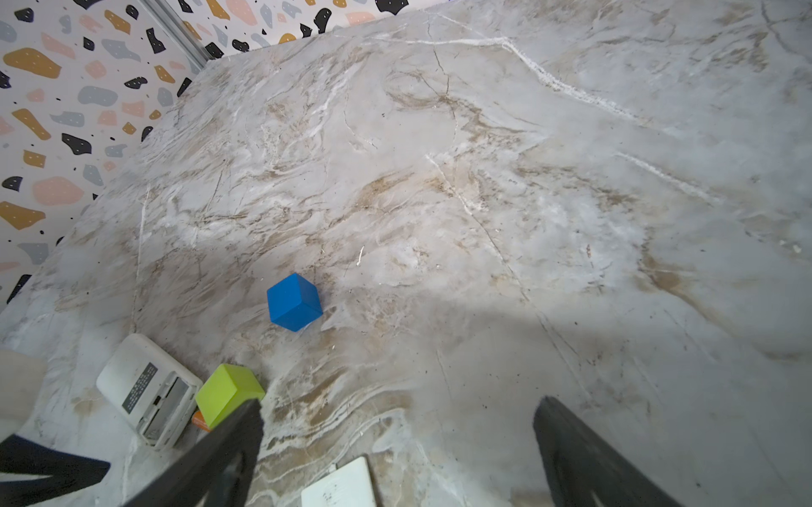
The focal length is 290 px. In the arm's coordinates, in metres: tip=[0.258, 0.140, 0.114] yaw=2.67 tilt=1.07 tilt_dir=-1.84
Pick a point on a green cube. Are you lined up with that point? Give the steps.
Green cube: at (229, 391)
Going straight down, the gripper lands at: (453, 427)
Gap right in the picture: about -0.156 m
Gap up in the picture: about 0.024 m
Picture right, in the arm's axes = (cos(yaw), sin(yaw)) = (cos(2.67), sin(2.67)) = (-0.891, 0.454)
Picture up, in the arm's axes = (-sin(yaw), cos(yaw)) = (-0.454, -0.891)
Move = gap right * picture right + gap up * picture up = -0.156 * (-0.891, 0.454) + 0.024 * (-0.454, -0.891) = (0.128, -0.092) m
Goal = tip + move = (0.258, 0.140) + (0.128, -0.092) = (0.386, 0.048) m
Length of the move = sqrt(0.128^2 + (-0.092)^2) = 0.158 m
Lined up (within 0.02 m)? 0.158 >= 0.02, so no
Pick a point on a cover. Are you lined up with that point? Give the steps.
Cover: at (341, 487)
Going straight down, the gripper lands at: (453, 427)
Gap right in the picture: about -0.073 m
Gap up in the picture: about -0.028 m
Picture right, in the arm's axes = (cos(yaw), sin(yaw)) = (cos(2.67), sin(2.67)) = (-0.891, 0.454)
Picture up, in the arm's axes = (-sin(yaw), cos(yaw)) = (-0.454, -0.891)
Move = gap right * picture right + gap up * picture up = -0.073 * (-0.891, 0.454) + (-0.028) * (-0.454, -0.891) = (0.078, -0.008) m
Goal = tip + move = (0.258, 0.140) + (0.078, -0.008) = (0.336, 0.132) m
Length of the move = sqrt(0.078^2 + (-0.008)^2) = 0.078 m
Lined up (within 0.02 m)? 0.078 >= 0.02, so no
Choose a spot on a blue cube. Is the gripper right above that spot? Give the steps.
Blue cube: at (293, 302)
Going straight down, the gripper lands at: (453, 427)
Gap right in the picture: about -0.112 m
Gap up in the picture: about 0.080 m
Picture right, in the arm's axes = (cos(yaw), sin(yaw)) = (cos(2.67), sin(2.67)) = (-0.891, 0.454)
Picture up, in the arm's axes = (-sin(yaw), cos(yaw)) = (-0.454, -0.891)
Move = gap right * picture right + gap up * picture up = -0.112 * (-0.891, 0.454) + 0.080 * (-0.454, -0.891) = (0.063, -0.122) m
Goal = tip + move = (0.258, 0.140) + (0.063, -0.122) = (0.321, 0.018) m
Length of the move = sqrt(0.063^2 + (-0.122)^2) = 0.137 m
Lined up (within 0.02 m)? 0.137 >= 0.02, so no
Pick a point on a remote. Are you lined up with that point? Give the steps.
Remote: at (141, 385)
Going straight down, the gripper lands at: (453, 427)
Gap right in the picture: about -0.274 m
Gap up in the picture: about 0.035 m
Picture right, in the arm's axes = (cos(yaw), sin(yaw)) = (cos(2.67), sin(2.67)) = (-0.891, 0.454)
Picture up, in the arm's axes = (-sin(yaw), cos(yaw)) = (-0.454, -0.891)
Move = gap right * picture right + gap up * picture up = -0.274 * (-0.891, 0.454) + 0.035 * (-0.454, -0.891) = (0.228, -0.156) m
Goal = tip + move = (0.258, 0.140) + (0.228, -0.156) = (0.486, -0.016) m
Length of the move = sqrt(0.228^2 + (-0.156)^2) = 0.276 m
Lined up (within 0.02 m)? 0.276 >= 0.02, so no
